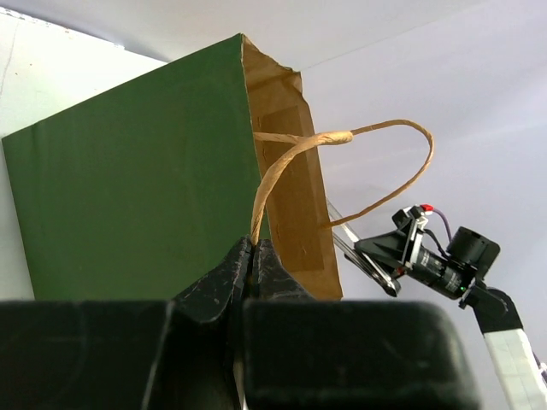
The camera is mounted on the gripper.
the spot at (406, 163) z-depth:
74.0 cm
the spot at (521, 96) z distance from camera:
63.2 cm
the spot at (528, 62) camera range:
61.9 cm
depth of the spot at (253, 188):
19.1 cm
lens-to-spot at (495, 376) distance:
68.5 cm
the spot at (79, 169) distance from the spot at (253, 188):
16.4 cm
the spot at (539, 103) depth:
62.3 cm
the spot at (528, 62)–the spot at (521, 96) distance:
5.9 cm
